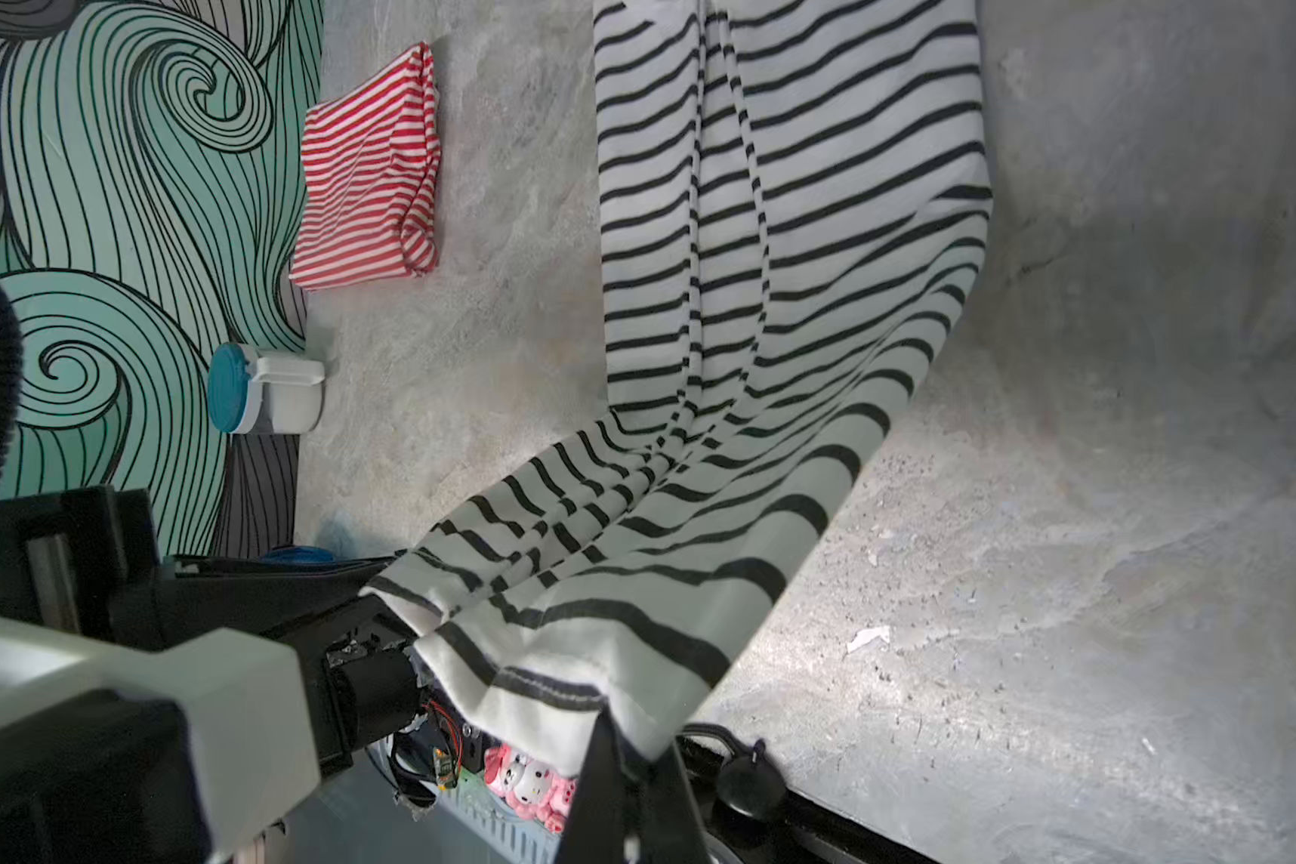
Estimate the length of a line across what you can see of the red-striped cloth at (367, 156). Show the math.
True span: about 17.3 cm
Opposite edges: (362, 281), (371, 79)
Apparent span = sqrt((371 - 362)^2 + (281 - 79)^2) = 202 px
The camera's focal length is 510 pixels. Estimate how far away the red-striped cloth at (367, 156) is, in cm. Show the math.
Distance from the camera = focal length * true span / apparent span = 510 * 17.3 / 202 = 43.7 cm
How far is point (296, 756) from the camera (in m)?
0.10
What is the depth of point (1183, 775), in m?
0.18
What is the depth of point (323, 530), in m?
0.56
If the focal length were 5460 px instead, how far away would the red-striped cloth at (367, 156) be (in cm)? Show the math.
Distance from the camera = focal length * true span / apparent span = 5460 * 17.3 / 202 = 467.6 cm
